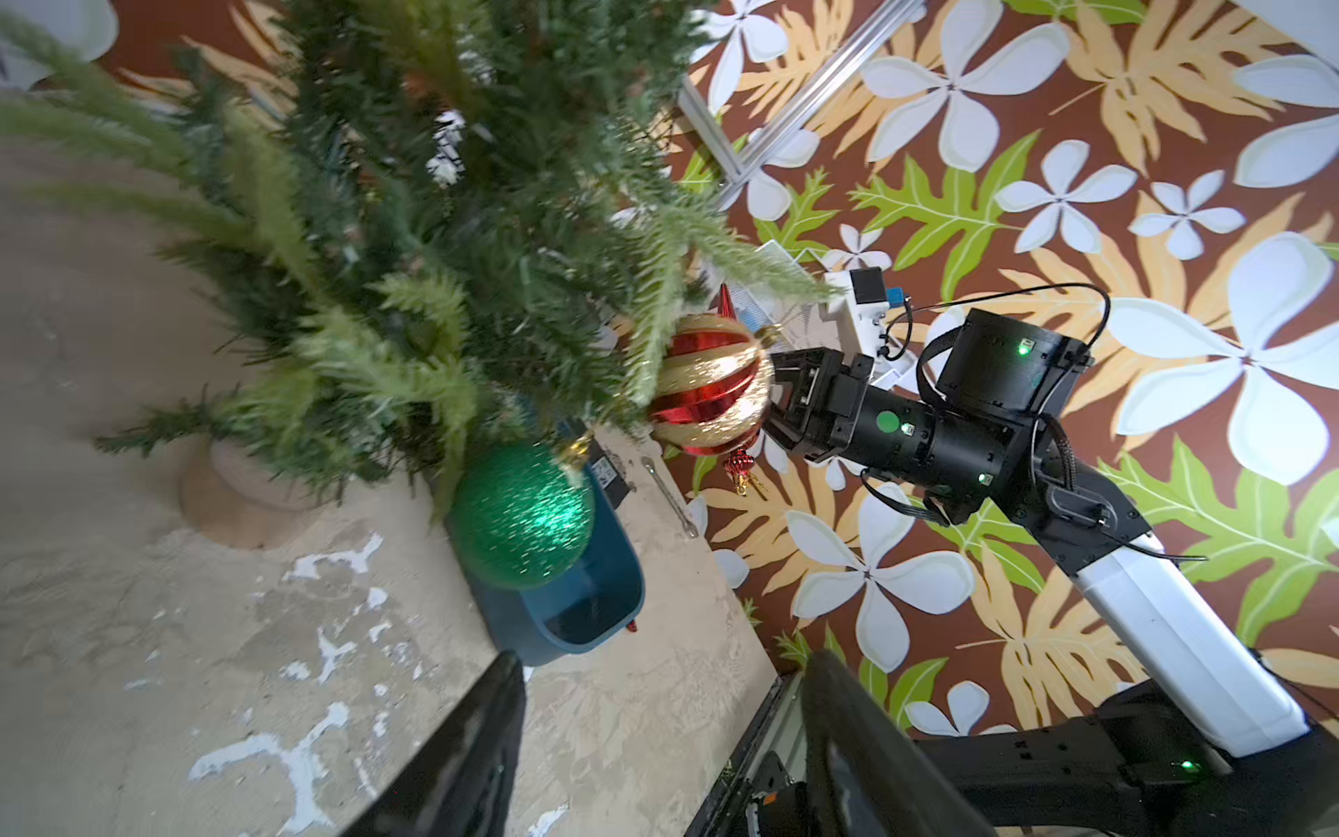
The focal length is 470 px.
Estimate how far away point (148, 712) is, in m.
0.230
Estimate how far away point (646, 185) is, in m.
0.206
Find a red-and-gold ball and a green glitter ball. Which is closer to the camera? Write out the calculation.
Red-and-gold ball: pixel (713, 388), depth ≈ 23.7 cm
Green glitter ball: pixel (523, 513), depth ≈ 17.5 cm
Depths: 17.5 < 23.7
Answer: green glitter ball
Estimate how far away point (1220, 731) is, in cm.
32.4
